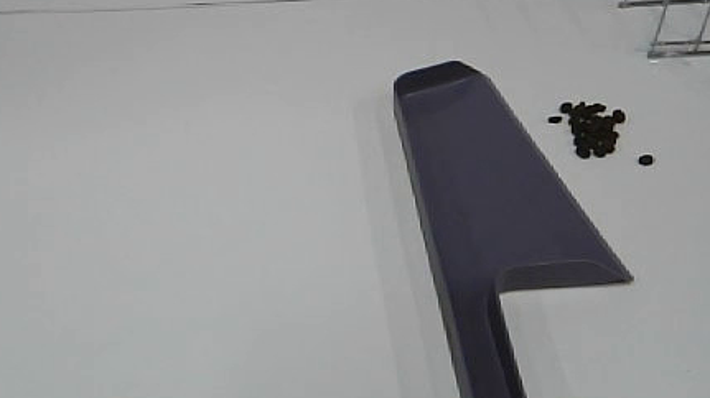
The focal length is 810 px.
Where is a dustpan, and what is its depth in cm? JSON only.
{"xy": [498, 226], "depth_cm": 51.1}
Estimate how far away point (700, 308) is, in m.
0.47
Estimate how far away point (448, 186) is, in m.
0.54
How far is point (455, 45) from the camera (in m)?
0.65
